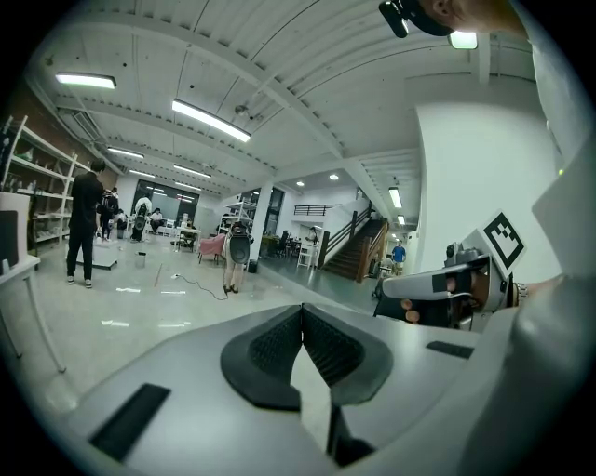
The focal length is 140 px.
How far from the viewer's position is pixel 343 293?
101.18 inches

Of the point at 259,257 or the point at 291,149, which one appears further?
the point at 259,257

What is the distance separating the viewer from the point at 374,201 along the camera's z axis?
3533mm

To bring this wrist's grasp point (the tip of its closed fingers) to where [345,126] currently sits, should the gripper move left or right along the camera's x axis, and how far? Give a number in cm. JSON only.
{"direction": "right", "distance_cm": 68.9}

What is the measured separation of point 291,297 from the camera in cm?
256.0

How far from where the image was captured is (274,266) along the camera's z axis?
3707 mm

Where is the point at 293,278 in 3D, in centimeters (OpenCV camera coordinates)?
(-10.0, 93.3, 300.1)

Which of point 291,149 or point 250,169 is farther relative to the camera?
point 250,169

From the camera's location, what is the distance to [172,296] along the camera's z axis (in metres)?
1.495

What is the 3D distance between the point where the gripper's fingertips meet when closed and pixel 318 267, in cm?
452.0

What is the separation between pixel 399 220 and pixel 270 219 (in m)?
4.395

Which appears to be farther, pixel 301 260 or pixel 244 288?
pixel 301 260

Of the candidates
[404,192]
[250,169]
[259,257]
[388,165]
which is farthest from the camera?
[259,257]

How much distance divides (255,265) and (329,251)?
7.776 feet

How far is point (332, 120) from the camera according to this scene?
1670mm

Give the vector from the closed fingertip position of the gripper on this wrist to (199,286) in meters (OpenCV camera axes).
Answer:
(-1.701, 0.823, 1.941)

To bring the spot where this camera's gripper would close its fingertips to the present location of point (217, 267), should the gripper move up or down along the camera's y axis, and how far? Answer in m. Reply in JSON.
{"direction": "down", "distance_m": 0.761}

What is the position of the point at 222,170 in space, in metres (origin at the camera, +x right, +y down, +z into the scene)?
(-2.421, -2.085, 3.914)

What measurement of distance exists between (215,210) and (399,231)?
6.616 m

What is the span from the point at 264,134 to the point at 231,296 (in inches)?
115.09

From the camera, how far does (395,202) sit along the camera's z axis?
2.958 metres

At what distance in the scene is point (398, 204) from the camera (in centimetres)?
304.9

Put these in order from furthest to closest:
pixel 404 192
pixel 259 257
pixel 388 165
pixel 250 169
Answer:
pixel 259 257
pixel 250 169
pixel 404 192
pixel 388 165

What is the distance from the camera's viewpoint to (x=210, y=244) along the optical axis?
11.116 ft

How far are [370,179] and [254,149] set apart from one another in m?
2.706

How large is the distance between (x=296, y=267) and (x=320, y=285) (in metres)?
1.422

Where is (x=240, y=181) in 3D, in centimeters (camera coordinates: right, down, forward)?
(-201.9, -190.9, 454.9)
